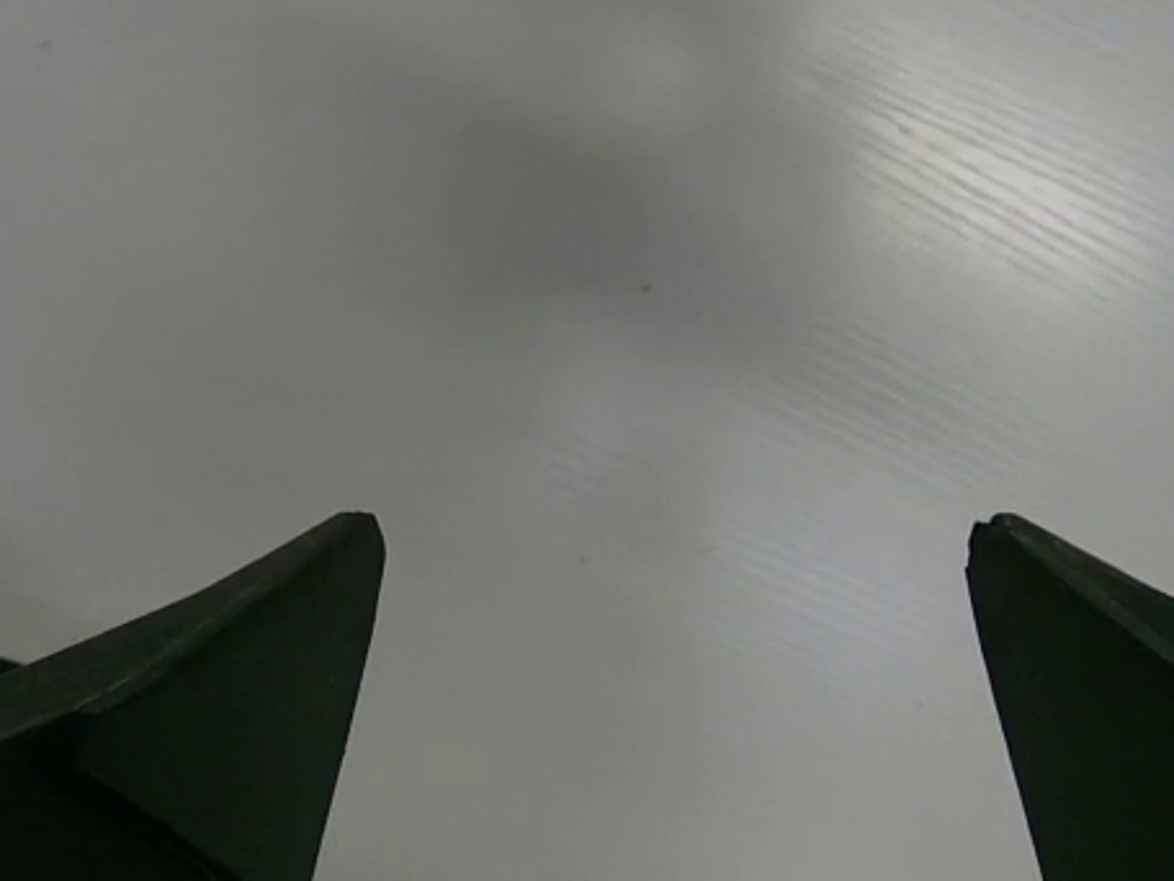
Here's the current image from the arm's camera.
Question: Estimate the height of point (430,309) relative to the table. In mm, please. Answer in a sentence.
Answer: It's 0 millimetres up.

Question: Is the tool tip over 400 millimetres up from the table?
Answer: No.

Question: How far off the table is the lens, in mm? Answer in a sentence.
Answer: It's 295 millimetres up.

